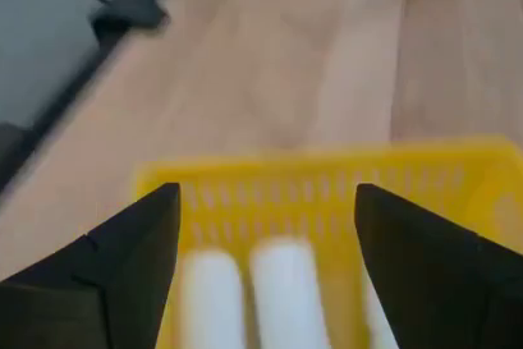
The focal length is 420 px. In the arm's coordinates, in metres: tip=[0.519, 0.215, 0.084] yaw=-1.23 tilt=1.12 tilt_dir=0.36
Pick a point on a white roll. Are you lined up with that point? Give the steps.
White roll: at (283, 265)
Spot straight below the gripper: (270, 303)
Offset right in the picture ≈ 0.006 m
Offset up in the picture ≈ 0.014 m
Picture right, in the arm's axes = (cos(yaw), sin(yaw)) = (cos(-1.23), sin(-1.23)) = (0.334, -0.942)
Picture up, in the arm's axes = (-sin(yaw), cos(yaw)) = (0.942, 0.334)
Move = offset right · picture right + offset up · picture up = 0.006 · (0.334, -0.942) + 0.014 · (0.942, 0.334) = (0.015, -0.001) m
New position = tip + move = (0.519, 0.215) + (0.015, -0.001) = (0.534, 0.214) m
Distance to move = √(0.015² + (-0.001)²) = 0.015 m
Lined up (within 0.02 m)? 0.015 < 0.02, so yes
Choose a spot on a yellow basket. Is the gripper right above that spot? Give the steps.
Yellow basket: at (255, 200)
Spot straight below the gripper: (270, 303)
Offset right in the picture ≈ -0.005 m
Offset up in the picture ≈ 0.040 m
Picture right, in the arm's axes = (cos(yaw), sin(yaw)) = (cos(-1.23), sin(-1.23)) = (0.334, -0.942)
Picture up, in the arm's axes = (-sin(yaw), cos(yaw)) = (0.942, 0.334)
Move = offset right · picture right + offset up · picture up = -0.005 · (0.334, -0.942) + 0.040 · (0.942, 0.334) = (0.036, 0.018) m
New position = tip + move = (0.519, 0.215) + (0.036, 0.018) = (0.555, 0.233) m
Distance to move = √(0.036² + 0.018²) = 0.040 m
Lined up (within 0.02 m)? 0.040 ≥ 0.02, so no
